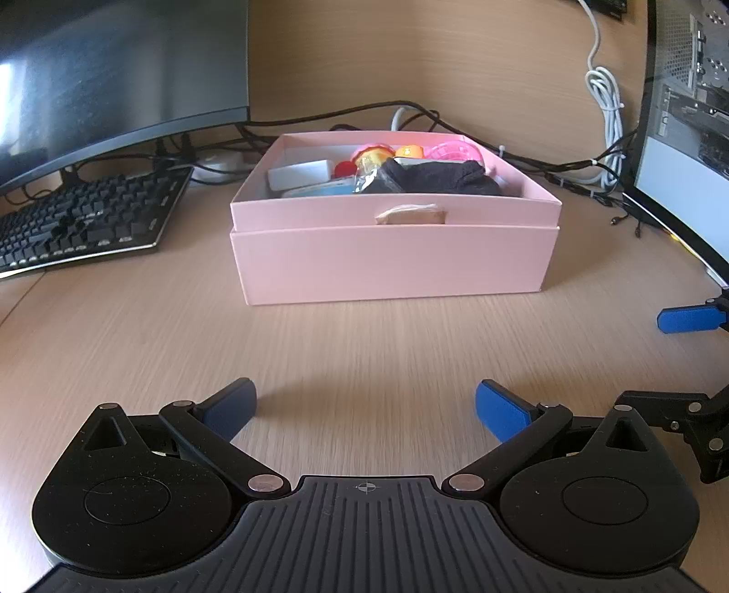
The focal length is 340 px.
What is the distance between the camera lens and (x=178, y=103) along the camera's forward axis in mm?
282

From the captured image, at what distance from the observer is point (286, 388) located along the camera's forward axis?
0.160 m

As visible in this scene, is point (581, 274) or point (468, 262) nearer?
point (468, 262)

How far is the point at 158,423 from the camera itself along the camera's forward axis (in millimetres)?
81

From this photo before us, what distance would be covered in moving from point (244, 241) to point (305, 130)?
1.056 ft

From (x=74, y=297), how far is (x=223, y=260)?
14.8 cm

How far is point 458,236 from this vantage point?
0.186m

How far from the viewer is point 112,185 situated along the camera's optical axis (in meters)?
0.296

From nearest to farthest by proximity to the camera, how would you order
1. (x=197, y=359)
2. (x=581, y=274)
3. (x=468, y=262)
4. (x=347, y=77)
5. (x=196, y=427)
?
1. (x=196, y=427)
2. (x=197, y=359)
3. (x=468, y=262)
4. (x=581, y=274)
5. (x=347, y=77)

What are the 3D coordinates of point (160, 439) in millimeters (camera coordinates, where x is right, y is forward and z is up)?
(-60, 80, -40)

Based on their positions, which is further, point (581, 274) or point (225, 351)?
point (581, 274)

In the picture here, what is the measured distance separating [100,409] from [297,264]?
0.431 ft

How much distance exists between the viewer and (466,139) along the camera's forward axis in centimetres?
31.2

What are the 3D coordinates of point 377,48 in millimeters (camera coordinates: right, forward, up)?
(15, 359, 329)

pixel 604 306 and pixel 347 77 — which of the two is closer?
pixel 604 306

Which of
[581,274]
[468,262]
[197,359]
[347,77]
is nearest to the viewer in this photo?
[197,359]

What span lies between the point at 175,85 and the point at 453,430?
39.8 centimetres

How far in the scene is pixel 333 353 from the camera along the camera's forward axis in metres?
0.179

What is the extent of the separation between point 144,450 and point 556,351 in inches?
7.88

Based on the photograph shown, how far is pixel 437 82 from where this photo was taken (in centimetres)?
38.5

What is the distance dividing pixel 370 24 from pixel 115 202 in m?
0.374

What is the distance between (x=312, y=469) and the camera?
12.7 centimetres

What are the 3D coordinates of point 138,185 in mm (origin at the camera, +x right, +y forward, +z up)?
(-245, 293, 123)
